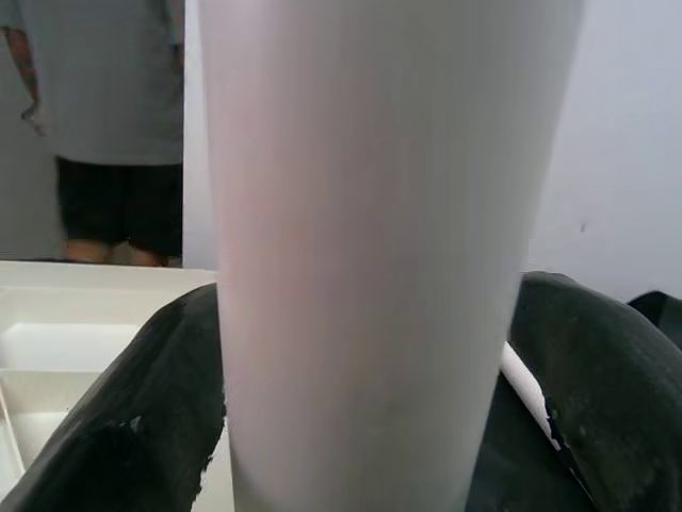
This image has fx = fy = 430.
Where along the depth axis is the spot at (x=234, y=334), counting from the camera? In cm, please. No need to be exact.

6 centimeters

Where along the depth axis is the spot at (x=605, y=397), counting from the camera? In cm, please. No need to be exact.

6 centimeters

Where along the depth axis is the spot at (x=256, y=291), counting from the camera? In cm, please. No need to be exact.

6 centimeters

Where along the depth axis is the spot at (x=181, y=376), counting from the camera? In cm, please. No need to be exact.

7 centimeters

